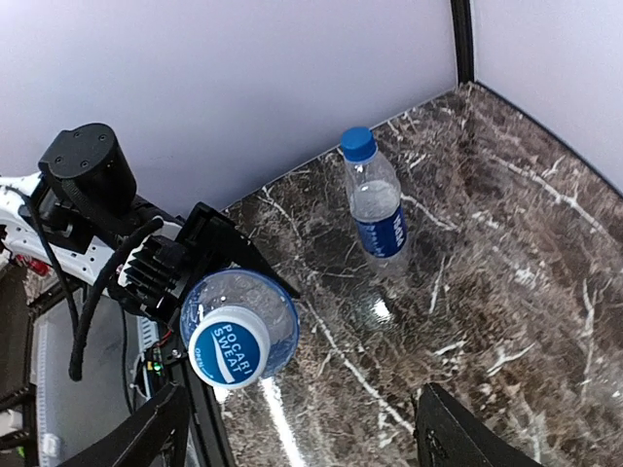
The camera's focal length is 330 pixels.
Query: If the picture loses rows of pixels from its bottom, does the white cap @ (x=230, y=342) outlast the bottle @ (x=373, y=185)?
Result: no
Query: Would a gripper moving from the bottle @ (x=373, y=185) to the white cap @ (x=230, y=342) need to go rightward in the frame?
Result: no
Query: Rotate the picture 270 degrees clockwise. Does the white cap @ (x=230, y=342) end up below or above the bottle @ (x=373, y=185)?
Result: below
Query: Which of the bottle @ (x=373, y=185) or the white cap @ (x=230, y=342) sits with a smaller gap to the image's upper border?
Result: the bottle
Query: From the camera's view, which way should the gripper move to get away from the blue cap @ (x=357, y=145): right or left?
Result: left
